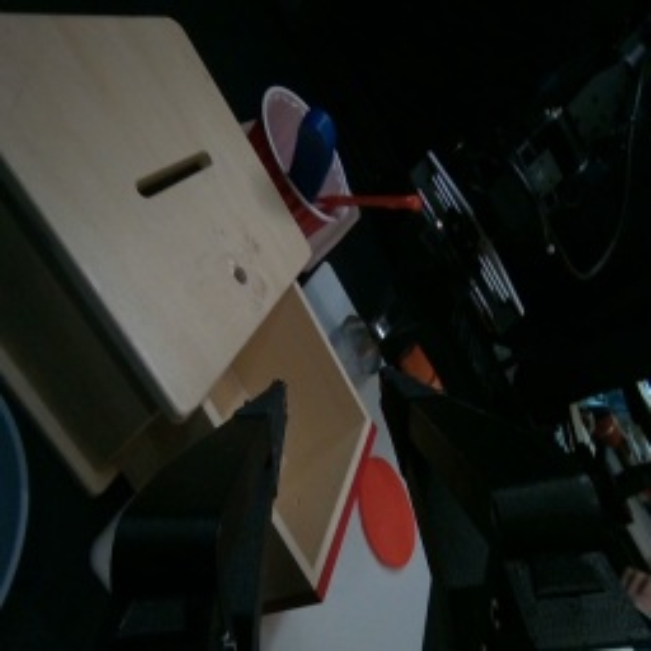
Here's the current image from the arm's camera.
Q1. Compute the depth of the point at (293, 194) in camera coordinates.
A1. 301 millimetres

